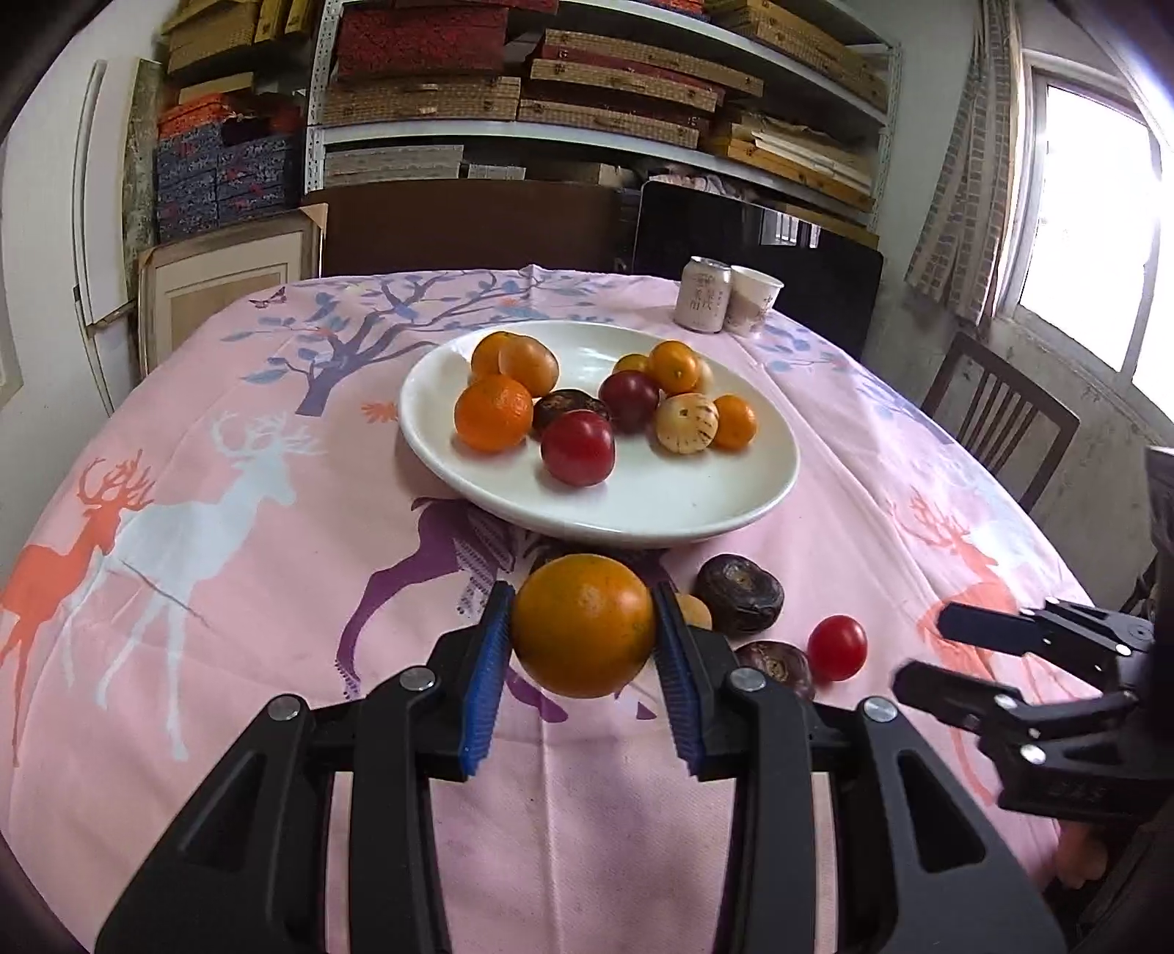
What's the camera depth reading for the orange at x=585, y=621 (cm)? 10.0 centimetres
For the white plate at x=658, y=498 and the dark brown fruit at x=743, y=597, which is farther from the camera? the white plate
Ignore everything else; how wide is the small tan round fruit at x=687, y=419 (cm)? 3.9 centimetres
